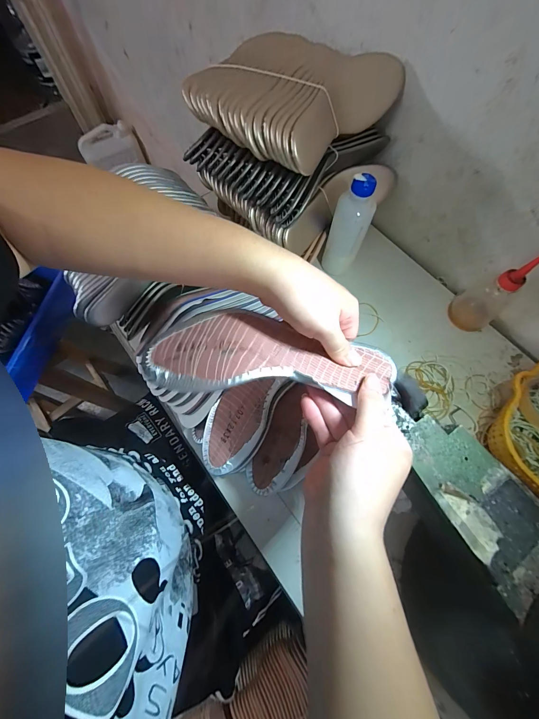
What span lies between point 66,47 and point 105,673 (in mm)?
2053

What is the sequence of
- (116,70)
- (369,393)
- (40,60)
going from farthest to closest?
(40,60)
(116,70)
(369,393)

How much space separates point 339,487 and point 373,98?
49.8cm

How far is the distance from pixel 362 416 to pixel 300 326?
0.089 meters

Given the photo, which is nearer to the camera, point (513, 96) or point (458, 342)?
point (513, 96)

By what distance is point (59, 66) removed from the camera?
4.490ft

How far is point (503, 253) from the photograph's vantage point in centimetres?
42.4

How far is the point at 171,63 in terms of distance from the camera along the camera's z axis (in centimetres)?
101.4

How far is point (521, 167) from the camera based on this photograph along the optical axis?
35.4 centimetres

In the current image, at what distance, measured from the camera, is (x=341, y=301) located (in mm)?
246

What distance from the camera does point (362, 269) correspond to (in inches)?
20.88

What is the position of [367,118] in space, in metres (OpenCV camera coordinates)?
(0.140, -0.345, 0.414)

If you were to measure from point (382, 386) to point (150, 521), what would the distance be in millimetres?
242

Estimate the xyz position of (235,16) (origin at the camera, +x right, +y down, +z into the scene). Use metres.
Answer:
(-0.068, -0.674, 0.570)

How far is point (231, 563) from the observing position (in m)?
0.414

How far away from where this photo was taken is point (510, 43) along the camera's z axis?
300 mm

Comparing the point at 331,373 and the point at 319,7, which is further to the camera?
the point at 319,7

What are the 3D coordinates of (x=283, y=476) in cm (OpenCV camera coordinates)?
(1.8, 15.4, 38.4)

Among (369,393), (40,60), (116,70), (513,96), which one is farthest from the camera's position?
(40,60)

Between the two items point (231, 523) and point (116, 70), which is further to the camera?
point (116, 70)

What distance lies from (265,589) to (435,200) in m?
0.650

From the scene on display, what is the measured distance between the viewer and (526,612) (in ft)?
0.697

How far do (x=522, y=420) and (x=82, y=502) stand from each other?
503 mm
